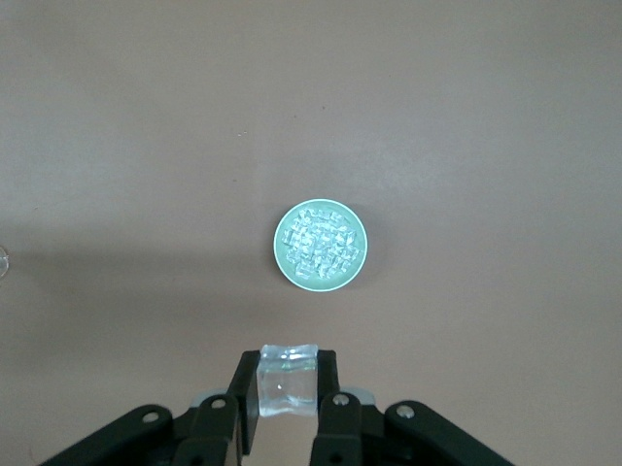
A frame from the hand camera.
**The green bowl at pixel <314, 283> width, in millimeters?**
136 millimeters

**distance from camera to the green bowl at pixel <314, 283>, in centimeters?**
56.9 centimeters

